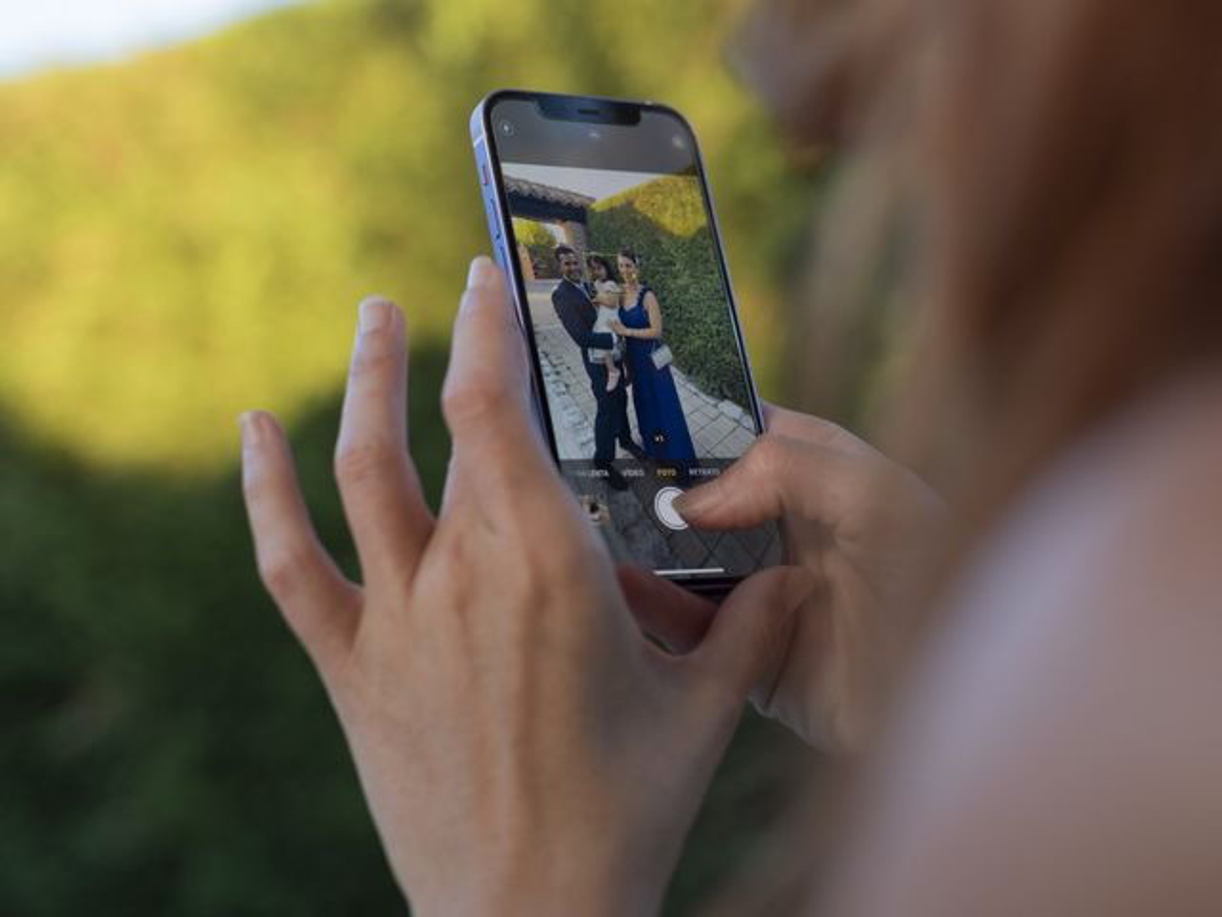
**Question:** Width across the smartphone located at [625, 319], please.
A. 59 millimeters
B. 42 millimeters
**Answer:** A

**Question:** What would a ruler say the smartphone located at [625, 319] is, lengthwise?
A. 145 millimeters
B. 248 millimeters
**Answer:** A

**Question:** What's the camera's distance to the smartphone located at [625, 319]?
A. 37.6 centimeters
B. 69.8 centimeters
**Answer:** B

